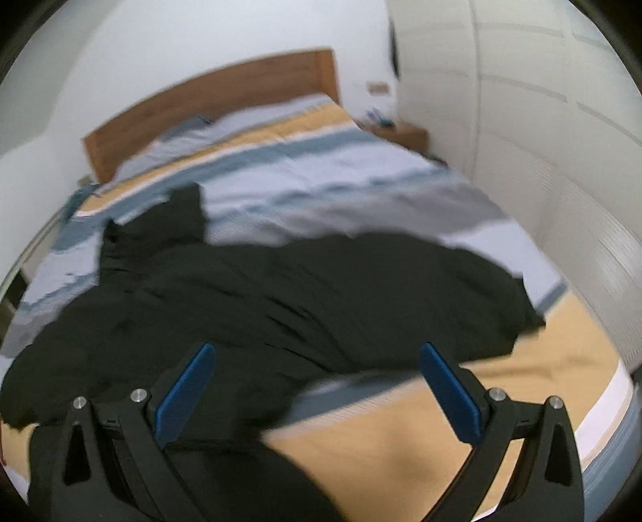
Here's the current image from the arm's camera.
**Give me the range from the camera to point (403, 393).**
205mm

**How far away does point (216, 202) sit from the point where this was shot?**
577mm

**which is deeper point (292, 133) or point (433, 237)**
point (292, 133)

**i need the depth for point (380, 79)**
1282mm

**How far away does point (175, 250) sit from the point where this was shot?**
378mm

